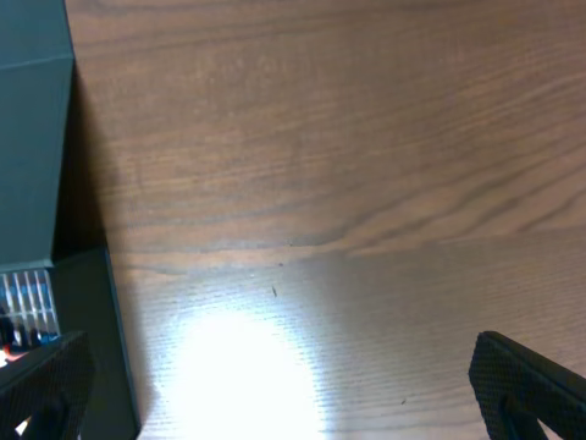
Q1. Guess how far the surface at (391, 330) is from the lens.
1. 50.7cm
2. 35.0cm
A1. 2.

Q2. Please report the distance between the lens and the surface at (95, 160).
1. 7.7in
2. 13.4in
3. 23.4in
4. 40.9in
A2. 2.

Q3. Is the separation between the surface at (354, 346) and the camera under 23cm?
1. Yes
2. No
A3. 2.

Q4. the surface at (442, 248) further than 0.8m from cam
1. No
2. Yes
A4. 1.

